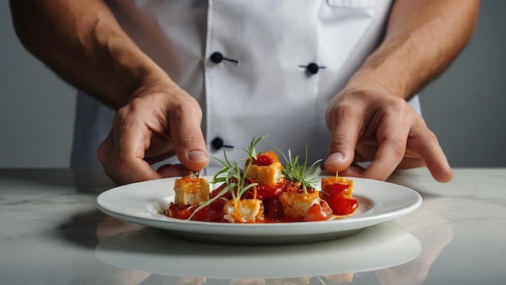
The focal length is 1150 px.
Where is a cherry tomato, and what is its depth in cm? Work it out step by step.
Location: (318, 212)
Opposite edges: (304, 218), (330, 207)
Apparent span = √((330 − 304)² + (218 − 207)²) = 28 px
Actual span ≈ 2.3 cm
Depth = focal length × actual span ÷ apparent span = 1150 × 2.3 ÷ 28 = 94.5 cm
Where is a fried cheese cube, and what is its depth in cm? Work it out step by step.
Location: (297, 203)
Opposite edges: (283, 209), (318, 196)
Apparent span = √((318 − 283)² + (209 − 196)²) = 37 px
Actual span ≈ 3.1 cm
Depth = focal length × actual span ÷ apparent span = 1150 × 3.1 ÷ 37 = 96.4 cm
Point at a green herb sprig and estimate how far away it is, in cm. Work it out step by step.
Location: (301, 171)
Opposite edges: (278, 150), (316, 182)
Apparent span = √((316 − 278)² + (182 − 150)²) = 50 px
Actual span ≈ 4.5 cm
Depth = focal length × actual span ÷ apparent span = 1150 × 4.5 ÷ 50 = 103.5 cm
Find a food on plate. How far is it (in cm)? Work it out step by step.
Location: (263, 192)
Opposite edges: (176, 193), (352, 190)
Apparent span = √((352 − 176)² + (193 − 190)²) = 176 px
Actual span ≈ 15.1 cm
Depth = focal length × actual span ÷ apparent span = 1150 × 15.1 ÷ 176 = 98.7 cm
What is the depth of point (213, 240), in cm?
92.1
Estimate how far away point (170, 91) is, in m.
1.27
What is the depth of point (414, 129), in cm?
127.1
